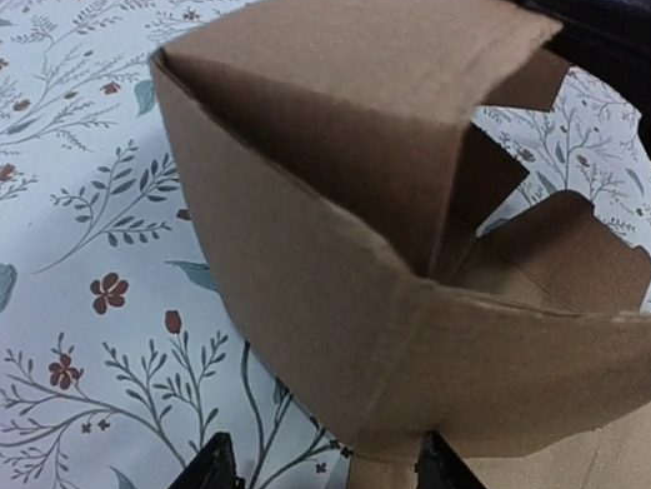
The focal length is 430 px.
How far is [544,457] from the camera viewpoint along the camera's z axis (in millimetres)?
145

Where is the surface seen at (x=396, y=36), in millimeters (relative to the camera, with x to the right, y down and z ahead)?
(11, -31, 57)

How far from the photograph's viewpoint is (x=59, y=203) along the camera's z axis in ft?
0.55

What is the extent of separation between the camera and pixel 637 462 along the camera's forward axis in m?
0.15

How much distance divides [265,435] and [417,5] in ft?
0.44

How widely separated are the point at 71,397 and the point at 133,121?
14.0cm

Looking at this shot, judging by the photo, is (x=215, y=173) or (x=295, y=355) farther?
(x=295, y=355)

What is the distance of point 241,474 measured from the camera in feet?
0.41

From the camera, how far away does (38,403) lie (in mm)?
122

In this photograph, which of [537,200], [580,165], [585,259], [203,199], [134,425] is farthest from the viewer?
[580,165]

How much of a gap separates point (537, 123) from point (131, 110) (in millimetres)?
267

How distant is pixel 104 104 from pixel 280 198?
19.4 centimetres

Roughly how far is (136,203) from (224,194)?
115 millimetres

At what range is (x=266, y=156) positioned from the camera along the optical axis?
0.212 ft

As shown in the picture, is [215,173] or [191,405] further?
[191,405]

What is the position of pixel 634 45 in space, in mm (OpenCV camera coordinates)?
(63, -40, 65)

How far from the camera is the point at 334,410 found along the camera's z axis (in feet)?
0.35

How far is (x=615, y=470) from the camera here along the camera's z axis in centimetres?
14.4

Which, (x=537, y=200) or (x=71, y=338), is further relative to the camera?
(x=537, y=200)

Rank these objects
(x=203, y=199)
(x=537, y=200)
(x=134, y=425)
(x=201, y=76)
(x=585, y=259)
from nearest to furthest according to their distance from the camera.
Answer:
(x=201, y=76)
(x=203, y=199)
(x=134, y=425)
(x=585, y=259)
(x=537, y=200)

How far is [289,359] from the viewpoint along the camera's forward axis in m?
0.11

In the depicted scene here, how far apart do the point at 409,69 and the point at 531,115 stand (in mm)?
277

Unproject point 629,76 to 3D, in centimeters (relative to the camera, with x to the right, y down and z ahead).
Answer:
(6.5, -3.6, 7.1)
